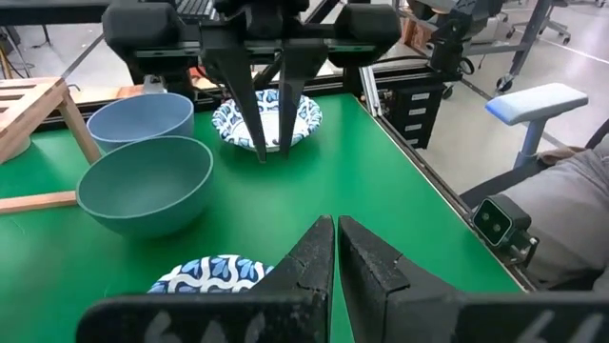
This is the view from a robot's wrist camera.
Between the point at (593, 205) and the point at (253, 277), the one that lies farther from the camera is the point at (593, 205).
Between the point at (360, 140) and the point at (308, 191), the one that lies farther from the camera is the point at (360, 140).
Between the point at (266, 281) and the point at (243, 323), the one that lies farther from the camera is the point at (266, 281).
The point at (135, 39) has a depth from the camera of 17 centimetres.
